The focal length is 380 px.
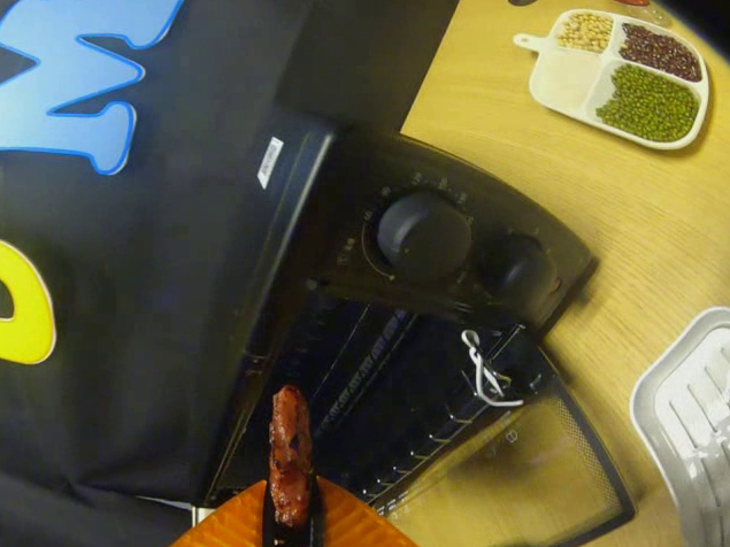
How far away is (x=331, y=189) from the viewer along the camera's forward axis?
0.127 metres

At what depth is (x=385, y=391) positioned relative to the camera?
0.281m

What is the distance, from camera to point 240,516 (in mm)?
86

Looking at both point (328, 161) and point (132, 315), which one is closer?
point (328, 161)

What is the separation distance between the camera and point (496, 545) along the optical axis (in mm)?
174

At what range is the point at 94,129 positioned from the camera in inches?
12.69

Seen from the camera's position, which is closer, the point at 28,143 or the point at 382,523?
the point at 382,523

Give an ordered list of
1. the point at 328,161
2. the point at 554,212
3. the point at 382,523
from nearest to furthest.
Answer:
the point at 382,523, the point at 328,161, the point at 554,212

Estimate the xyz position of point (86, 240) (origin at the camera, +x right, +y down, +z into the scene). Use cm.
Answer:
(-35.6, -6.5, 38.4)

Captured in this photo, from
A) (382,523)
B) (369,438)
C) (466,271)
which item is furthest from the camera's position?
(369,438)

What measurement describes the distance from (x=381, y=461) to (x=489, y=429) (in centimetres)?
9.5

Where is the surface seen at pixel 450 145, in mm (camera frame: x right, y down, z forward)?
(94, -153, 361)

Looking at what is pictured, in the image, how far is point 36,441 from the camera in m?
0.482

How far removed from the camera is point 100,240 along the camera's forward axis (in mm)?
391

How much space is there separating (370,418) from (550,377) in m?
0.167

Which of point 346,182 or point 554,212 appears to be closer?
point 346,182

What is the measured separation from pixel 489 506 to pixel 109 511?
0.912 m

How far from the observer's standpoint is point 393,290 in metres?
0.163

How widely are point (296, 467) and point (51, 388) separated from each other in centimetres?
68.0

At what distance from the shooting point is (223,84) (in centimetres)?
35.5

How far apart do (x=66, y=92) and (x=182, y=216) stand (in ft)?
0.829

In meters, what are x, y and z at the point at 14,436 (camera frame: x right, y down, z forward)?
(-0.763, 0.384, 0.456)

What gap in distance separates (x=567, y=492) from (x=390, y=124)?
44.5 centimetres
